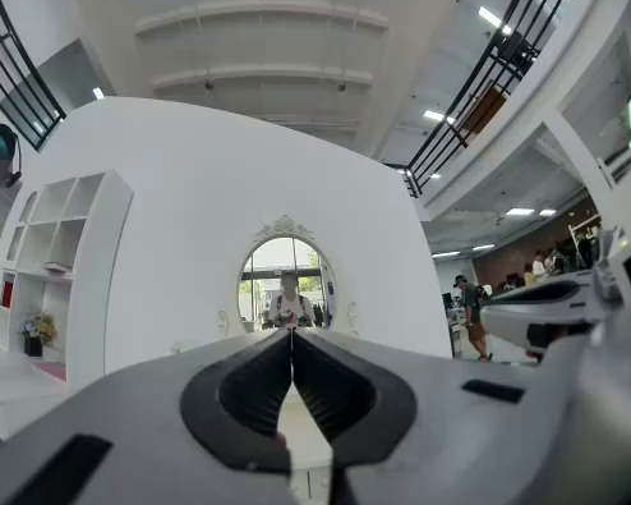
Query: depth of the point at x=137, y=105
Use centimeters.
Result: The camera is separated from the point at x=137, y=105 by 108.5 cm.
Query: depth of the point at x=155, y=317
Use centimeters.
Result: The camera is separated from the point at x=155, y=317 by 70.9 cm.
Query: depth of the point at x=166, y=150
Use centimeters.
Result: The camera is separated from the point at x=166, y=150 by 99.4 cm.
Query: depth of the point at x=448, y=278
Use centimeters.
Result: The camera is separated from the point at x=448, y=278 by 498.4 cm.
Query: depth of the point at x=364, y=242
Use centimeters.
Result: The camera is separated from the point at x=364, y=242 by 103.9 cm.
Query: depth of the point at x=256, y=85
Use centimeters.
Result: The camera is separated from the point at x=256, y=85 by 321.8 cm.
